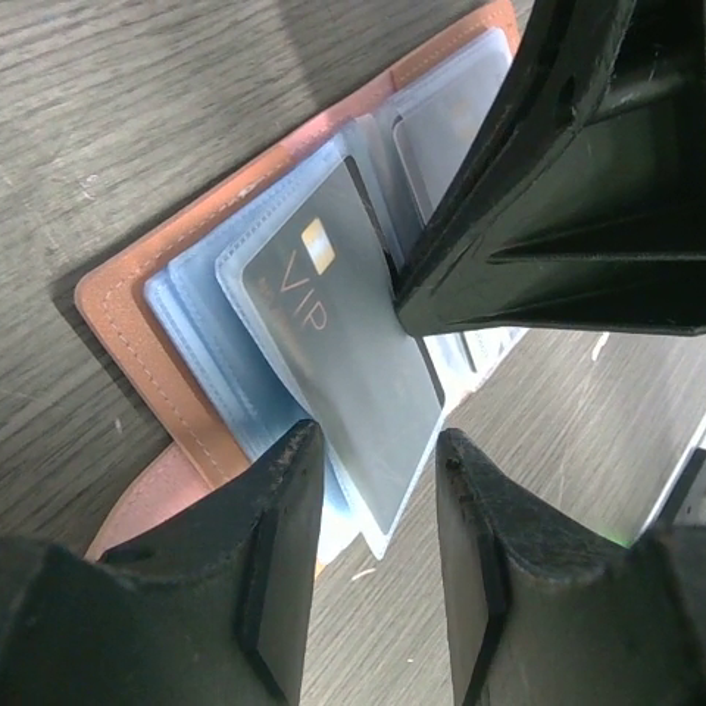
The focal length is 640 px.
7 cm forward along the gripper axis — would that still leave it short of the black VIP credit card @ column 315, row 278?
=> nope
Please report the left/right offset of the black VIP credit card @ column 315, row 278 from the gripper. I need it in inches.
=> Estimate: 0.6 in left.
